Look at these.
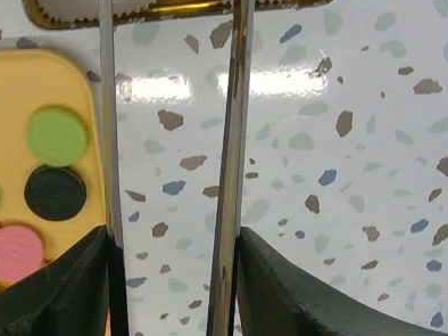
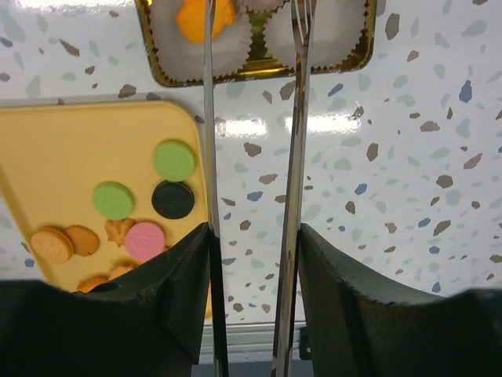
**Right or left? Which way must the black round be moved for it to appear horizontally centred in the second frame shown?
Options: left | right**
right

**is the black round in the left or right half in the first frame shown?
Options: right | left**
left

